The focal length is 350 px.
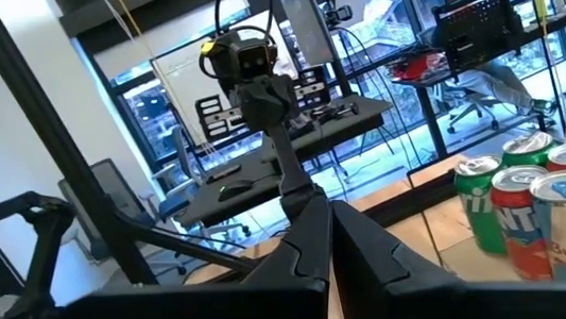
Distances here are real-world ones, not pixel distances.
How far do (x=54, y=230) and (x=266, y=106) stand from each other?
0.710 meters

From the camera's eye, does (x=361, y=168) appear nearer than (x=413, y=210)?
No

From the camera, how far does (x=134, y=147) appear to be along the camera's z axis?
3.647m

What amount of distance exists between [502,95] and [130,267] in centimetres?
307.4

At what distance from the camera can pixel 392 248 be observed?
0.070m

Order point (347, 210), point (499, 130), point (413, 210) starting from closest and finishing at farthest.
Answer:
point (347, 210) → point (413, 210) → point (499, 130)

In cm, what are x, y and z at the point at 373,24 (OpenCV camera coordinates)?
(91.2, -135.5, 336.8)

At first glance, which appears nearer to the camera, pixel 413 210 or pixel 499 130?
pixel 413 210

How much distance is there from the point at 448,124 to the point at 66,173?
340.1 centimetres

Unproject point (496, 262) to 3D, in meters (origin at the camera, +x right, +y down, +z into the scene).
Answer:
(0.274, 0.132, 0.424)

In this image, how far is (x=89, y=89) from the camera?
3.402 meters

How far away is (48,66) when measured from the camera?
3270mm

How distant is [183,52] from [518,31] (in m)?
2.815

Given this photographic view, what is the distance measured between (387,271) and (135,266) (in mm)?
742

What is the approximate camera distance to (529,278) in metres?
0.372

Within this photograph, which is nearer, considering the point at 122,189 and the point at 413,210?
the point at 413,210

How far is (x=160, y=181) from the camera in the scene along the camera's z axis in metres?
3.665

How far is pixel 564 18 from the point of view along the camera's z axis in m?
2.128

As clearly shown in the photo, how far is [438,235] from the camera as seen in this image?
23.78 inches

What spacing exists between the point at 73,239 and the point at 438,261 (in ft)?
10.818

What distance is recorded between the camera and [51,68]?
3282 millimetres

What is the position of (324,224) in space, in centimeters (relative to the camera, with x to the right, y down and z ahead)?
(1.0, 1.6, 8.3)

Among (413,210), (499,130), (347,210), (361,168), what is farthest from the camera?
(361,168)
